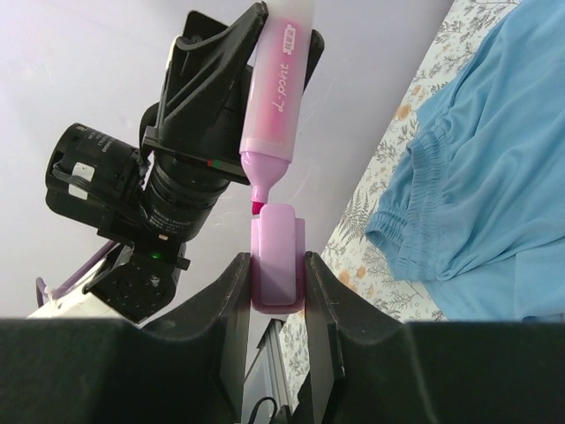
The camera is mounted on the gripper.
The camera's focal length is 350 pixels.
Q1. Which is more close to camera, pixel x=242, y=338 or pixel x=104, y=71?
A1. pixel x=242, y=338

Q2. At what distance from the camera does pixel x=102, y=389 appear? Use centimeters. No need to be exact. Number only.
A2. 3

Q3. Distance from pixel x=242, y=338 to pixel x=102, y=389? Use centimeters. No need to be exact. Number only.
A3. 7

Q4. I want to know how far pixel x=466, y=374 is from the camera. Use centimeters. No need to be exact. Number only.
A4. 3

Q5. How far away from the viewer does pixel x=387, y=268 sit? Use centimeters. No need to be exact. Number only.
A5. 47

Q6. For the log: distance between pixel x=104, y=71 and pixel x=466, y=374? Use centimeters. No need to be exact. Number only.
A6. 65

